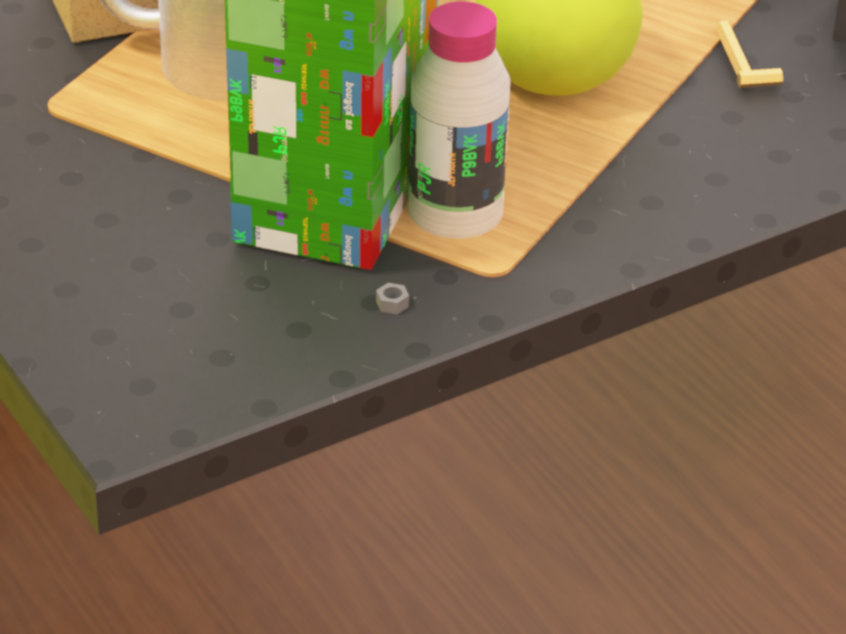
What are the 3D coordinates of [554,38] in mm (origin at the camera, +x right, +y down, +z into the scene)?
(63, -133, 1174)

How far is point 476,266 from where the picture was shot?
111.5 centimetres

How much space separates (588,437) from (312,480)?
0.828ft

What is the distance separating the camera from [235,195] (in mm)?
1106

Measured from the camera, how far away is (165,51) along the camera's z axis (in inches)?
47.90

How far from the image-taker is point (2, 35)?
1.259 m

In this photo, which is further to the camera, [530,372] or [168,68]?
[530,372]

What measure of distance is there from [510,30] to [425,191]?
109 millimetres

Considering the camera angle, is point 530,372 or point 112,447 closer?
point 112,447

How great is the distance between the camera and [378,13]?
3.382 ft

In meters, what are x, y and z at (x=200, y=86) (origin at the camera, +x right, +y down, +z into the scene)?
(-0.110, -0.114, 1.210)

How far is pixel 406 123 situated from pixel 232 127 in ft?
0.277

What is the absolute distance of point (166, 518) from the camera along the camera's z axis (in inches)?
83.05

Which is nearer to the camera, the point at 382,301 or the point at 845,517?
the point at 382,301

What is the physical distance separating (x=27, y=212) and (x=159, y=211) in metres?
0.061

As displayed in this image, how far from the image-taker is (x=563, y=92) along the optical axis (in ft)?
3.950

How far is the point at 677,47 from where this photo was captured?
1261 millimetres

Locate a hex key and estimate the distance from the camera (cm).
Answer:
(741, 63), 123.7 cm

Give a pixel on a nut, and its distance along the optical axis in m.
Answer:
(392, 298), 1.098 m
